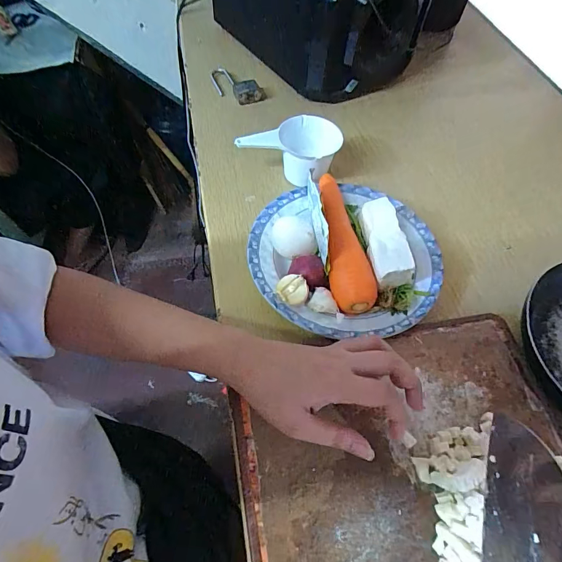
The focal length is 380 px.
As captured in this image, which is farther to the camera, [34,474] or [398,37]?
[398,37]

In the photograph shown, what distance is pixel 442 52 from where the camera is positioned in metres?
0.80

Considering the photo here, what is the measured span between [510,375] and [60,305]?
0.44 metres

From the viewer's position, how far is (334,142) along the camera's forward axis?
49.6 centimetres

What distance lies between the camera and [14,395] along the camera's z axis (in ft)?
0.78

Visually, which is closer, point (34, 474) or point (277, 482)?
point (34, 474)

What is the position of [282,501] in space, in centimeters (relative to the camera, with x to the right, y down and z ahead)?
(0.1, 17.9, 31.0)

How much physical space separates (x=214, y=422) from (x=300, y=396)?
1.12 meters

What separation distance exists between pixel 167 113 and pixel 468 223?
4.580 ft

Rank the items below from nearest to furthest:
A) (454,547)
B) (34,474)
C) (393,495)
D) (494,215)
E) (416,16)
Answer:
(34,474) → (454,547) → (393,495) → (494,215) → (416,16)

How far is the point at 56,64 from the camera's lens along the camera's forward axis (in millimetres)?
1216

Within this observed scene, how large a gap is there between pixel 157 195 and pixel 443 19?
4.424ft

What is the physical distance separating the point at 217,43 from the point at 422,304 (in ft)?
2.30

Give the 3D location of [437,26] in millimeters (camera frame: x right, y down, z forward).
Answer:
(313, -510, 762)

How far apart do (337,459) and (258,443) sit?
0.229 feet

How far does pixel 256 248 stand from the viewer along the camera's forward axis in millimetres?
440

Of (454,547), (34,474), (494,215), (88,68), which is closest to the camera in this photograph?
(34,474)

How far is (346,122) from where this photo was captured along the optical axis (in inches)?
25.47

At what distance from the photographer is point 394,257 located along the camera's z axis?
395mm

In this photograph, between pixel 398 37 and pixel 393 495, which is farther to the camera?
pixel 398 37

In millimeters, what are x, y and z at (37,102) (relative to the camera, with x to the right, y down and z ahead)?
(-811, -594, 1270)

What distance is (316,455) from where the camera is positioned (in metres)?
0.33

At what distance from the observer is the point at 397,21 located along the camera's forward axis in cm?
60.0
